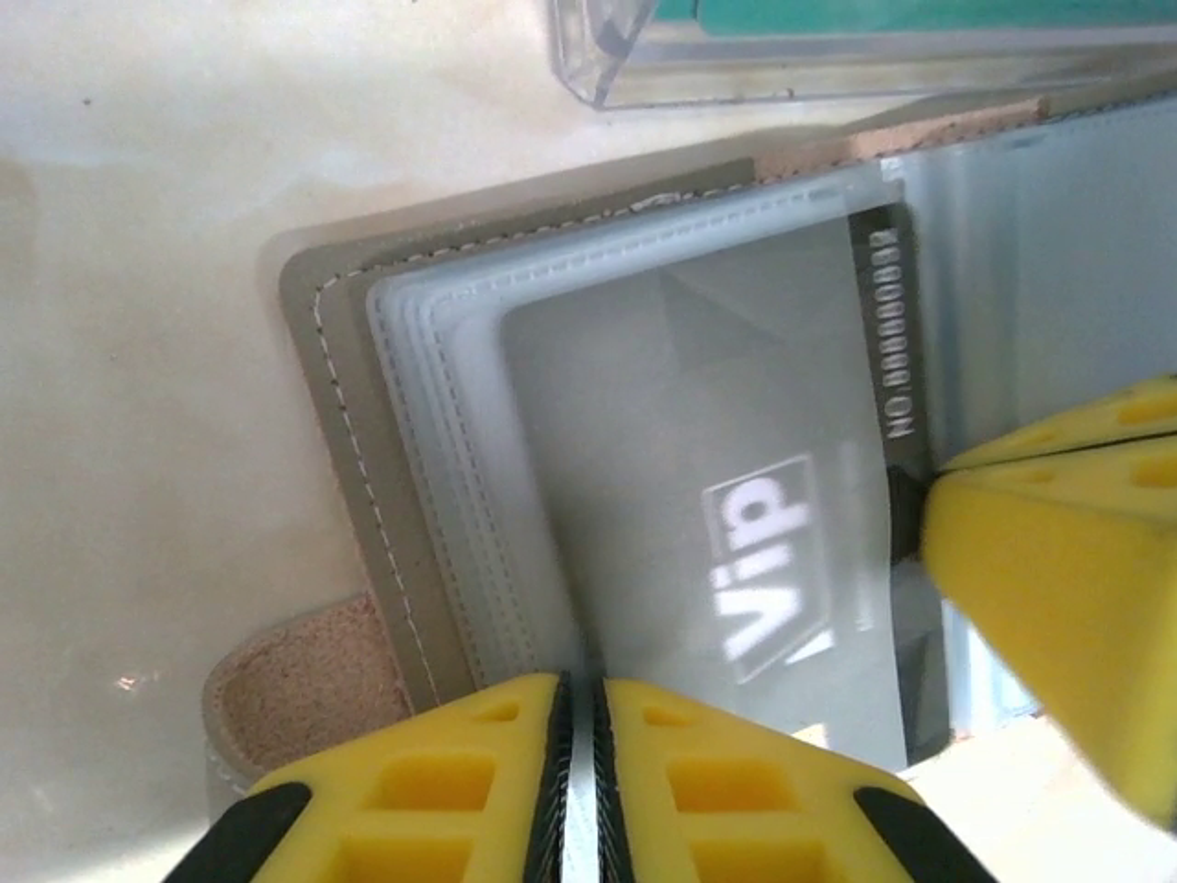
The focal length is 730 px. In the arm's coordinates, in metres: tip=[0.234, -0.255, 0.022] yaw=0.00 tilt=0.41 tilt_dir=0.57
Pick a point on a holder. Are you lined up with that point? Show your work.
Holder: pixel (348, 477)
Where the gripper would land: (582, 711)
Gap right in the picture ≈ -0.027 m
Gap up in the picture ≈ 0.032 m
Picture right, in the arm's axes = (cos(yaw), sin(yaw)) = (cos(0.00), sin(0.00)) = (1.000, 0.000)
Picture up, in the arm's axes = (-sin(yaw), cos(yaw)) = (0.000, 1.000)
Move = gap right × picture right + gap up × picture up = -0.027 × (1.000, 0.000) + 0.032 × (0.000, 1.000) = (-0.027, 0.032) m
New position = tip + move = (0.234, -0.255) + (-0.027, 0.032) = (0.207, -0.223) m
Length of the move = √((-0.027)² + 0.032²) = 0.042 m
Lined up (within 0.02 m)? 0.042 ≥ 0.02, so no
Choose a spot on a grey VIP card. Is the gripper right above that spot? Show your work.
Grey VIP card: pixel (736, 554)
Where the gripper would land: (582, 711)
Gap right in the picture ≈ 0.020 m
Gap up in the picture ≈ 0.021 m
Picture right, in the arm's axes = (cos(yaw), sin(yaw)) = (cos(0.00), sin(0.00)) = (1.000, 0.000)
Picture up, in the arm's axes = (-sin(yaw), cos(yaw)) = (0.000, 1.000)
Move = gap right × picture right + gap up × picture up = 0.020 × (1.000, 0.000) + 0.021 × (0.000, 1.000) = (0.020, 0.021) m
New position = tip + move = (0.234, -0.255) + (0.020, 0.021) = (0.254, -0.234) m
Length of the move = √(0.020² + 0.021²) = 0.029 m
Lined up (within 0.02 m)? 0.029 ≥ 0.02, so no
